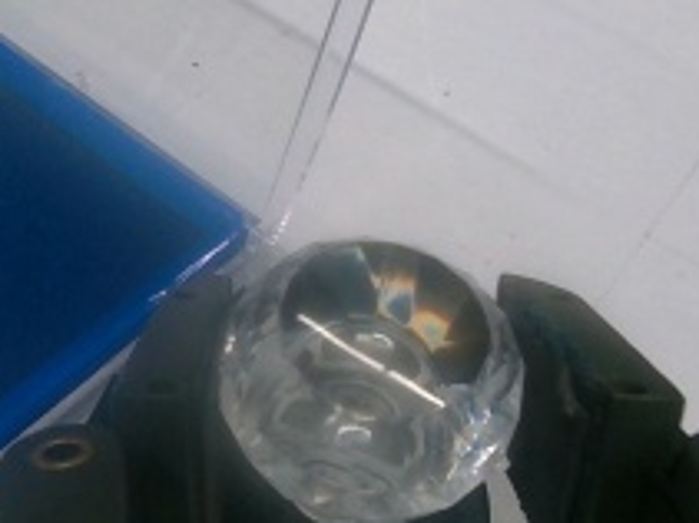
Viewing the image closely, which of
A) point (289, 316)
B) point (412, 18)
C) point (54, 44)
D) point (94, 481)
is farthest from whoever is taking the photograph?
point (412, 18)

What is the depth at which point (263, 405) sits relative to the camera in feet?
0.28

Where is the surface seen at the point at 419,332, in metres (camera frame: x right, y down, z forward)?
(0.008, 0.009, 0.089)

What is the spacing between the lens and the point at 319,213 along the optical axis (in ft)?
0.60

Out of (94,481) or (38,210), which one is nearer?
(94,481)

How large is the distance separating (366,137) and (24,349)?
107 mm

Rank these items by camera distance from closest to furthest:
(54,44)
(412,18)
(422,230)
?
(422,230) < (54,44) < (412,18)

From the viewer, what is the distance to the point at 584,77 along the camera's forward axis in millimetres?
227

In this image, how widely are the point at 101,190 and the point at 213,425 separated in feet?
0.31

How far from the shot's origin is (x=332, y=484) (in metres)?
0.08

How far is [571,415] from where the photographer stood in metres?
0.08

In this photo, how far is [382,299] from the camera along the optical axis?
91mm

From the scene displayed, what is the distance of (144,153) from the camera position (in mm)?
166

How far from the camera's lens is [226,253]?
152 millimetres

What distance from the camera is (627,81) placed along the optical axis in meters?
0.23

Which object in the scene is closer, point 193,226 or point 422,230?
point 193,226

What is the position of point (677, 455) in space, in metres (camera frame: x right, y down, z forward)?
(0.034, 0.020, 0.076)

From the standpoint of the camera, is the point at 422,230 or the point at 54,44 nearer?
the point at 422,230

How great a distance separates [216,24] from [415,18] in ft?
0.21

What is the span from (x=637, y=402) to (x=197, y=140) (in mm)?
144

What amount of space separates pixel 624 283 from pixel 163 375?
0.13 metres

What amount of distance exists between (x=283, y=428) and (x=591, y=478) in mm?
35

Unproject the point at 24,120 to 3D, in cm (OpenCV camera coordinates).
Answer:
(-7.8, -3.4, 17.0)
